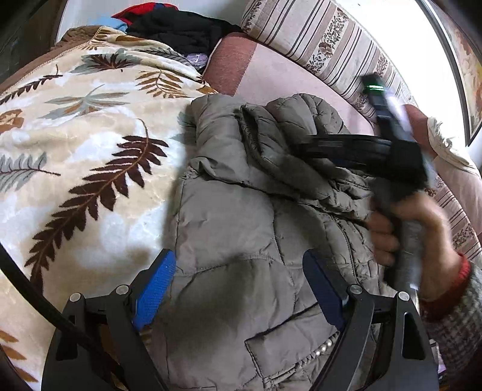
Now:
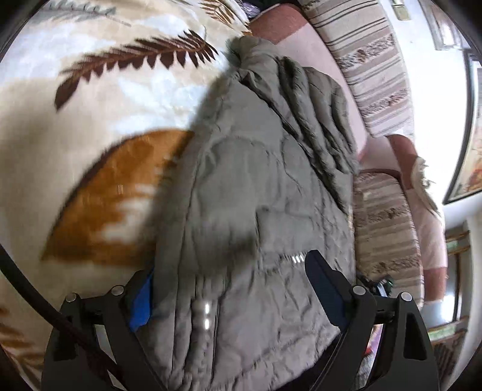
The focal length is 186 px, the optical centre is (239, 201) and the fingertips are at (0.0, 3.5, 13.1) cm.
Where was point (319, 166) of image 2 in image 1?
[333, 210]
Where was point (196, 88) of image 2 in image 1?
[151, 213]
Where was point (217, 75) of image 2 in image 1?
[173, 177]
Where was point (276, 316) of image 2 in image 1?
out of view
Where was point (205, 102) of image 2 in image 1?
[167, 223]
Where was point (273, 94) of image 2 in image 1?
[238, 174]
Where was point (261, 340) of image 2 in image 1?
out of view
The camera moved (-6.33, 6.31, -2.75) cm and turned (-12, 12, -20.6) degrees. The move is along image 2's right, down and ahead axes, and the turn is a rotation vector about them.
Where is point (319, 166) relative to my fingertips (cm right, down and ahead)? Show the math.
In image 1: (333, 210)
Lens distortion: small
With the camera's turn undone = (333, 210) rotated by (12, -12, 20.6) degrees = (287, 196)
Parallax in x = 287 − 319 = -32 px
Pixels from centre = 287 − 239 = 48 px
Depth = (focal length × move right − pixels from centre × move ahead) ÷ parallax = (186 × (-6.33) − 48 × (-2.75)) ÷ (-32) = (-1177.38 − (-132)) ÷ (-32) = -1045.38 ÷ (-32) = 32.7 cm
Right of the camera ≈ 15.2 cm
Down from the camera ≈ -6.6 cm
From the fingertips = (right, down, depth) − fingertips = (15.2, -6.6, 32.7) − (0.0, 3.5, 13.1) = (15.2, -10.1, 19.6) cm
Between the fingers? no
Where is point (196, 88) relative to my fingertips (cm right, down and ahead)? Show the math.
In image 1: (151, 213)
Lens distortion: significant, but it mostly cancels in the depth
With the camera's turn undone = (151, 213) rotated by (12, -12, 20.6) degrees = (104, 128)
Parallax in x = 104 − 196 = -92 px
Pixels from centre = 104 − 239 = -135 px
Depth = (focal length × move right − pixels from centre × move ahead) ÷ parallax = (186 × (-6.33) − (-135) × (-2.75)) ÷ (-92) = (-1177.38 − 371.25) ÷ (-92) = -1548.63 ÷ (-92) = 16.8 cm
Right of the camera ≈ -4.6 cm
Down from the camera ≈ -12.1 cm
From the fingertips = (right, down, depth) − fingertips = (-4.6, -12.1, 16.8) − (0.0, 3.5, 13.1) = (-4.6, -15.6, 3.7) cm
Between the fingers? no
